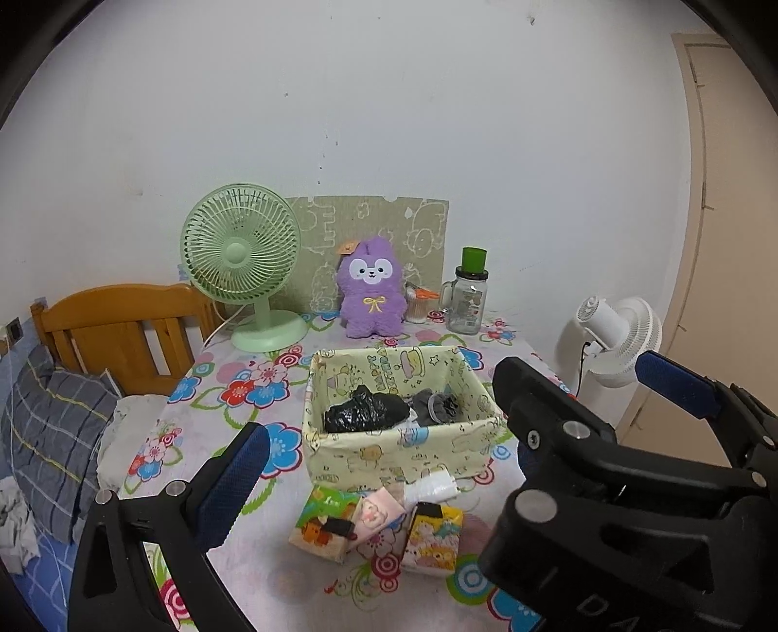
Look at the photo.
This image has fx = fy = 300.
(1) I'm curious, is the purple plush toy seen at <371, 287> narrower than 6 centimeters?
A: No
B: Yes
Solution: A
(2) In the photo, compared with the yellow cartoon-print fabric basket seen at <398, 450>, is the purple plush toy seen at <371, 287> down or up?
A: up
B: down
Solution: A
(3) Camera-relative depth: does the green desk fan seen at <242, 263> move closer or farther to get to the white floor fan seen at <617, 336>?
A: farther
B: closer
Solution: A
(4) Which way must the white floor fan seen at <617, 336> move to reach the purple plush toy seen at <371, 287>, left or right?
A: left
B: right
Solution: A
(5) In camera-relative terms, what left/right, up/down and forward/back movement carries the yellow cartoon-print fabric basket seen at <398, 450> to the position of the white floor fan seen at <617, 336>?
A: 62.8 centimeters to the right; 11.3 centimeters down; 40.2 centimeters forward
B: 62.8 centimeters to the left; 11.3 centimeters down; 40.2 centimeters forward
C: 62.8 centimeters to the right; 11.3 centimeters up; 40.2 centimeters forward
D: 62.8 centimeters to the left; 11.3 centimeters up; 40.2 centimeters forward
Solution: C
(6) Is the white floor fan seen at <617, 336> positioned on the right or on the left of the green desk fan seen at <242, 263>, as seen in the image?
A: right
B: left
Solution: A
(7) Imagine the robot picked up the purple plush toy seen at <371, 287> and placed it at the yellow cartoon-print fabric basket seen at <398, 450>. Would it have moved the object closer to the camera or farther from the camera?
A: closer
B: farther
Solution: A
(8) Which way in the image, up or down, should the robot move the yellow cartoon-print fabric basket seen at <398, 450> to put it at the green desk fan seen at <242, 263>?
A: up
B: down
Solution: A
